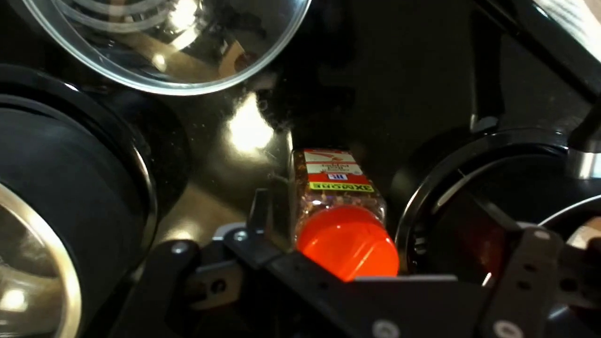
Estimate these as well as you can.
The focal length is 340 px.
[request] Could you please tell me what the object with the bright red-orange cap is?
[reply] It appears to be a spice or seasoning bottle.
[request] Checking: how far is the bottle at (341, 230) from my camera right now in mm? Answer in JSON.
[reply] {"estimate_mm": 173}
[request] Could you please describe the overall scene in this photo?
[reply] The photo looks down on a glossy black surface with a clear container that has a bright lid standing near the gripper's jaws. Dark, round cookware-like items sit to the left and right, and a round, clear glass item with a shiny rim is at the top. Bright light reflects off the surface.
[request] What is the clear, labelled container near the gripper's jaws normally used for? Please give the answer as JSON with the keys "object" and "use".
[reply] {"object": "seasoning bottle", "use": "storing and dispensing spices or seasoning"}
